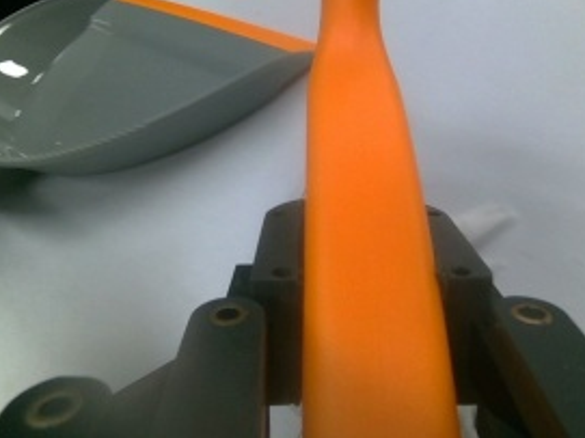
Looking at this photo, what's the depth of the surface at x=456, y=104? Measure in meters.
Its depth is about 0.19 meters.
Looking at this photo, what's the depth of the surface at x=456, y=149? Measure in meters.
Its depth is about 0.17 meters.
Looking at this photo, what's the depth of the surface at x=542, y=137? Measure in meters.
Its depth is about 0.17 meters.
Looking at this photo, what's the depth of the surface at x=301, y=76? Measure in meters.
Its depth is about 0.22 meters.
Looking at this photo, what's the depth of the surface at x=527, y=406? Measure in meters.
Its depth is about 0.05 meters.
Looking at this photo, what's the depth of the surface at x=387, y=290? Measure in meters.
Its depth is about 0.07 meters.
